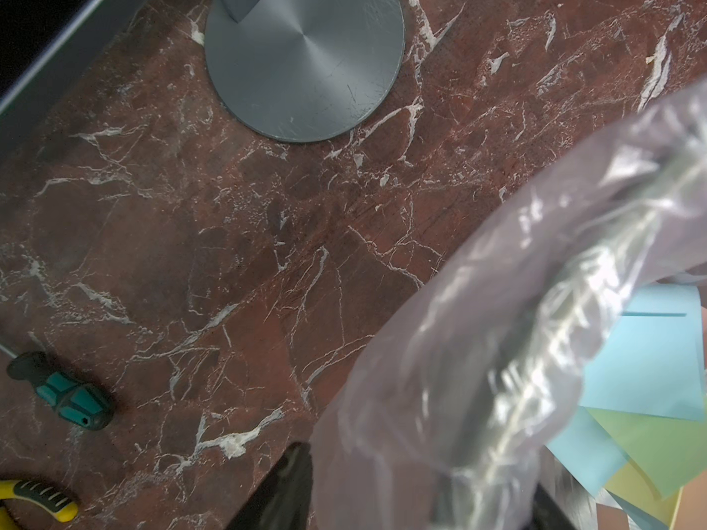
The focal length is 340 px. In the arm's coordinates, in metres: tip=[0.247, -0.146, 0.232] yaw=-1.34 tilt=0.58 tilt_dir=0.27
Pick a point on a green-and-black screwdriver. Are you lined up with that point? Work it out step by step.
Green-and-black screwdriver: pixel (63, 398)
Spot straight below the gripper: (401, 348)
Error right in the picture ≈ -0.301 m
Error up in the picture ≈ -0.038 m
Picture right, in the arm's axes = (cos(yaw), sin(yaw)) = (cos(-1.34), sin(-1.34)) = (0.229, -0.973)
Picture up, in the arm's axes = (-sin(yaw), cos(yaw)) = (0.973, 0.229)
Move = error right × picture right + error up × picture up = -0.301 × (0.229, -0.973) + (-0.038) × (0.973, 0.229) = (-0.106, 0.284) m
New position = tip + move = (0.247, -0.146) + (-0.106, 0.284) = (0.141, 0.138) m
Length of the move = √((-0.106)² + 0.284²) = 0.303 m
Lined up (within 0.02 m)? 0.303 ≥ 0.02, so no
